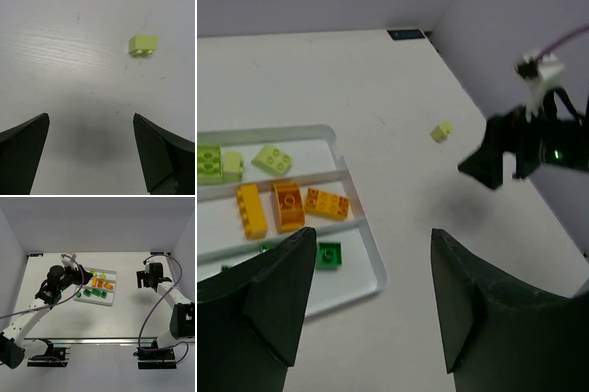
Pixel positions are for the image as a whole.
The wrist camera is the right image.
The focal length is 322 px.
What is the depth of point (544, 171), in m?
0.744
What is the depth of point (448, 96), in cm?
72.3
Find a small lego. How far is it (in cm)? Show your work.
Pixel: (440, 132)
Edge pixels: (434, 139), (451, 123)
Apparent size = √((451 - 434)² + (139 - 123)²) = 23 px
Actual size ≈ 4.6 cm
Depth = focal length · actual size / apparent size = 322 · 4.6 / 23 = 64.4 cm
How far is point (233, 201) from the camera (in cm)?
42.2
